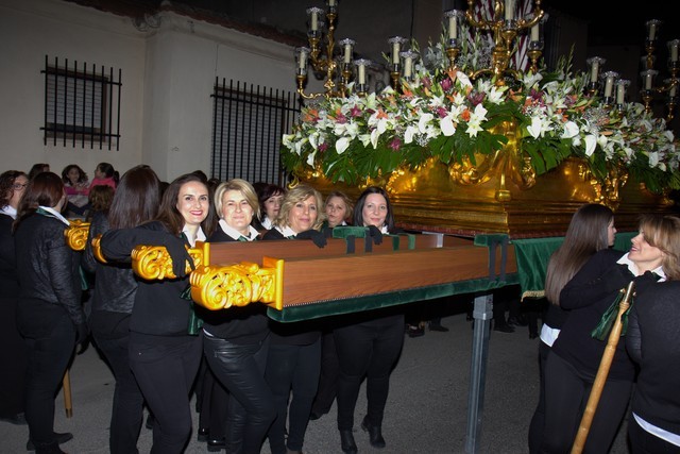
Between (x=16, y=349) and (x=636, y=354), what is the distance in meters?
3.91

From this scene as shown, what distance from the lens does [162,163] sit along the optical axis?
28.5ft

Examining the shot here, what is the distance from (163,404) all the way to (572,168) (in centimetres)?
314

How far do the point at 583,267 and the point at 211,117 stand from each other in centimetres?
767

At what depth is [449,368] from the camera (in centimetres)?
530

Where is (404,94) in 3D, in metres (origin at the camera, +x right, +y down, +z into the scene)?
(0.42, -0.87, 3.44)

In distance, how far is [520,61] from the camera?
15.8 ft

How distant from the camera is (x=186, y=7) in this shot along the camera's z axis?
8.55 metres

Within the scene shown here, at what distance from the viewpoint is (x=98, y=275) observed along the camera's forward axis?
2916 millimetres

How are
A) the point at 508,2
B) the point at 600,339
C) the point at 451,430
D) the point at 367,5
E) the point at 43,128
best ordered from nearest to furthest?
the point at 600,339 < the point at 508,2 < the point at 451,430 < the point at 43,128 < the point at 367,5

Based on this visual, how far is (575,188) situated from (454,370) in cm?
229

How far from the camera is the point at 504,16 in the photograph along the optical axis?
11.7 ft

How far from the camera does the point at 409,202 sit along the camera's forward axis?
3.65 m

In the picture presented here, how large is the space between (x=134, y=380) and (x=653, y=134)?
436cm

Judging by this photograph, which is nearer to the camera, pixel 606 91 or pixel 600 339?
pixel 600 339

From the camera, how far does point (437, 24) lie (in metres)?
11.7

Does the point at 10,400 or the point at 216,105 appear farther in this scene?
the point at 216,105

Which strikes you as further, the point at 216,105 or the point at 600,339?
the point at 216,105

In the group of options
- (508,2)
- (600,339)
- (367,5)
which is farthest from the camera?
(367,5)

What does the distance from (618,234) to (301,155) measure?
262cm

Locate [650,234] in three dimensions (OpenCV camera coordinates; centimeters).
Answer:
(147, 4, 247)

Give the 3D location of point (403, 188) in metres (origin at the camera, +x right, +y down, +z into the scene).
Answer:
(0.45, -0.27, 3.75)

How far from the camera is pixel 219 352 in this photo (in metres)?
2.69
